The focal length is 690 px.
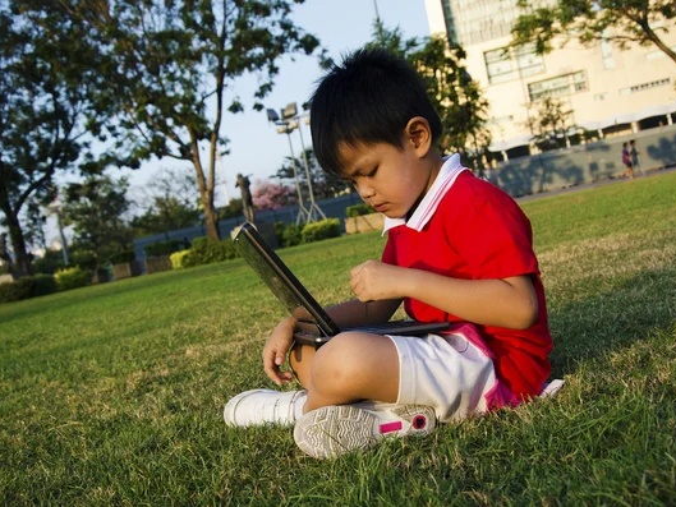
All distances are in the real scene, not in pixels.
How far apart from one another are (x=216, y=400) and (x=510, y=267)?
4.98ft

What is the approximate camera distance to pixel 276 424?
2.23 meters

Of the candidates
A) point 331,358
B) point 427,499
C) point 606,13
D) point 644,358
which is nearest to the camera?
point 427,499

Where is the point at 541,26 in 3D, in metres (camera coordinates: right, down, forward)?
(5.86, -6.56, 19.88)

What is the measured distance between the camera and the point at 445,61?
2584 cm

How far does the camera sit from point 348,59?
7.00ft

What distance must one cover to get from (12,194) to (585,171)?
28.5 meters

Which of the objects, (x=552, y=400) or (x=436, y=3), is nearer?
(x=552, y=400)

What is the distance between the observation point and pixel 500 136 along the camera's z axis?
63.6 metres

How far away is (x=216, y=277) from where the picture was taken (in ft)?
45.2

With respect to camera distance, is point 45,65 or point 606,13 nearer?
point 606,13

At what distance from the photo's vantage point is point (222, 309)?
7170 mm

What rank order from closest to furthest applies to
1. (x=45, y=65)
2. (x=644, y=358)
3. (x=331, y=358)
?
(x=331, y=358) → (x=644, y=358) → (x=45, y=65)

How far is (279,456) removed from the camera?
1.93 metres

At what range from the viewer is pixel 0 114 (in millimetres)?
26874

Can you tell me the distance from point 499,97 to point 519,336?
6407 cm

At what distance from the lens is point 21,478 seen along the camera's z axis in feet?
6.99

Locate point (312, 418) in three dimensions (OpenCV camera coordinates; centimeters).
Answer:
(-7, 43, 180)

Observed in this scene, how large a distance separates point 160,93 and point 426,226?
2201 centimetres

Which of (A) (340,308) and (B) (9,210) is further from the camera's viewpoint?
(B) (9,210)

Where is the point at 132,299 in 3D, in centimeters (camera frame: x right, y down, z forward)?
(-360, 80, 1209)

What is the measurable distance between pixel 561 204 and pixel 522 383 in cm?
1480

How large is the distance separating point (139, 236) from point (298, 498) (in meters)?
46.2
